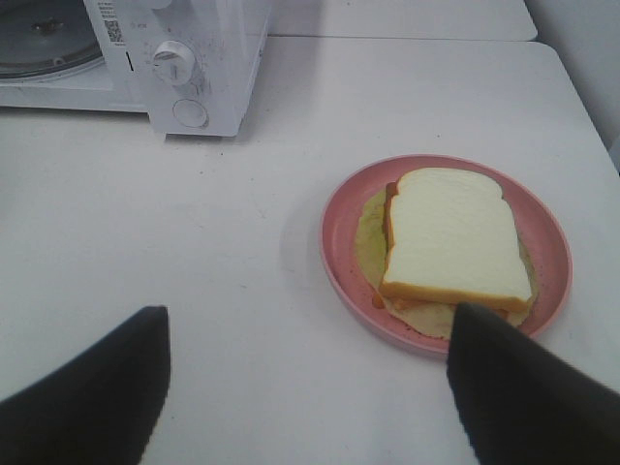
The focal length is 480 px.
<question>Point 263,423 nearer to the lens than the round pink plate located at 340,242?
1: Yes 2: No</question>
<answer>1</answer>
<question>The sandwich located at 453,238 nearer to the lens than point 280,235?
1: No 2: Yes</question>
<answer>2</answer>
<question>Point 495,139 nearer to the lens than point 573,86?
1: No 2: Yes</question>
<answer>2</answer>
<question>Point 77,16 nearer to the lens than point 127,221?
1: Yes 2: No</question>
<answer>2</answer>
